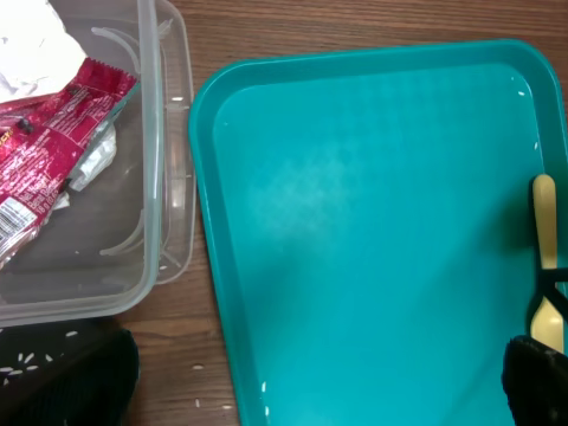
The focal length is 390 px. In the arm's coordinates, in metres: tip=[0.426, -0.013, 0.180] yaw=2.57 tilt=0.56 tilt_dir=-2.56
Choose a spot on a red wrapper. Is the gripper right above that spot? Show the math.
Red wrapper: pixel (17, 143)
Where the gripper would land: (257, 272)
Gap right in the picture ≈ -0.130 m
Gap up in the picture ≈ 0.073 m
Picture right, in the arm's axes = (cos(yaw), sin(yaw)) = (cos(2.57), sin(2.57)) = (-0.841, 0.541)
Picture up, in the arm's axes = (-sin(yaw), cos(yaw)) = (-0.541, -0.841)
Move = gap right × picture right + gap up × picture up = -0.130 × (-0.841, 0.541) + 0.073 × (-0.541, -0.841) = (0.070, -0.132) m
Target = tip + move = (0.426, -0.013) + (0.070, -0.132) = (0.496, -0.145) m
Length of the move = √(0.070² + (-0.132)²) = 0.149 m
Lined up (within 0.02 m)? 0.149 ≥ 0.02, so no
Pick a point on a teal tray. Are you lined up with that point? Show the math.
Teal tray: pixel (374, 152)
Where the gripper would land: (257, 272)
Gap right in the picture ≈ 0.087 m
Gap up in the picture ≈ 0.090 m
Picture right, in the arm's axes = (cos(yaw), sin(yaw)) = (cos(2.57), sin(2.57)) = (-0.841, 0.541)
Picture up, in the arm's axes = (-sin(yaw), cos(yaw)) = (-0.541, -0.841)
Move = gap right × picture right + gap up × picture up = 0.087 × (-0.841, 0.541) + 0.090 × (-0.541, -0.841) = (-0.122, -0.029) m
Target = tip + move = (0.426, -0.013) + (-0.122, -0.029) = (0.304, -0.042) m
Length of the move = √((-0.122)² + (-0.029)²) = 0.125 m
Lined up (within 0.02 m)? 0.125 ≥ 0.02, so no
